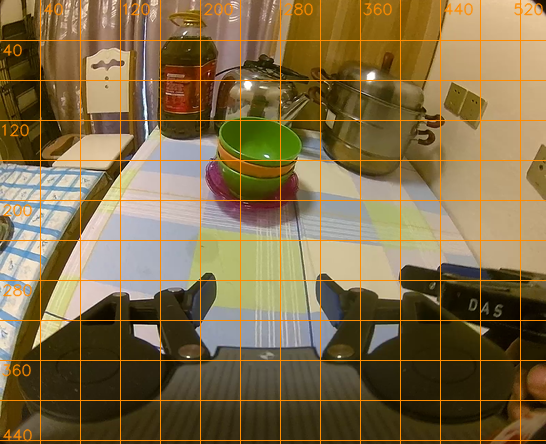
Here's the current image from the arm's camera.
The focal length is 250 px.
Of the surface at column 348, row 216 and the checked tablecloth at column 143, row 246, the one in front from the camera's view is the checked tablecloth at column 143, row 246.
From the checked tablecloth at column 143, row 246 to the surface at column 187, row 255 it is 7.3 centimetres.
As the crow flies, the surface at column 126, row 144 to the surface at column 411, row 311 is 146.3 centimetres.
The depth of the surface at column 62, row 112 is 140.7 centimetres.
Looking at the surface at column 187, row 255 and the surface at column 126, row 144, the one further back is the surface at column 126, row 144.
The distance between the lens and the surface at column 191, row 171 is 53.3 centimetres.
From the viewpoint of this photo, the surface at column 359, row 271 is 40.2 centimetres away.
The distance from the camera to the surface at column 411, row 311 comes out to 7.4 centimetres.
